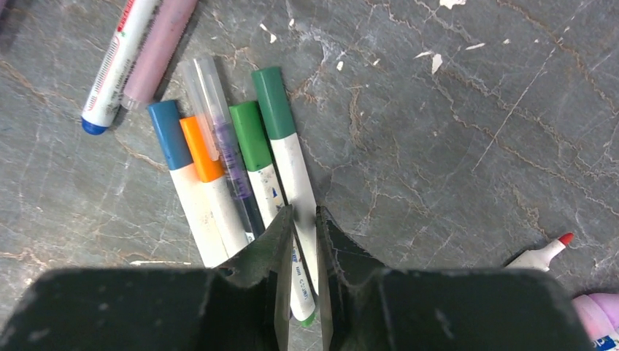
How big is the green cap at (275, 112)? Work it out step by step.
Physical size: about 3.0 cm
Edge pixels: (264, 69), (282, 138)
Apparent size = sqrt((282 - 264)^2 + (138 - 69)^2) = 71 px
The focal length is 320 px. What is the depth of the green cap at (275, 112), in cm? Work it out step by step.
Distance from the camera = focal length * physical size / apparent size = 320 * 3.0 / 71 = 13.5 cm
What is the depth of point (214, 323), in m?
0.037
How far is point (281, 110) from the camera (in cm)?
13.9
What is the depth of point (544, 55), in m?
0.136
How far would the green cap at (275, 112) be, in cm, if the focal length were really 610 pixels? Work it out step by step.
Distance from the camera = focal length * physical size / apparent size = 610 * 3.0 / 71 = 25.8 cm
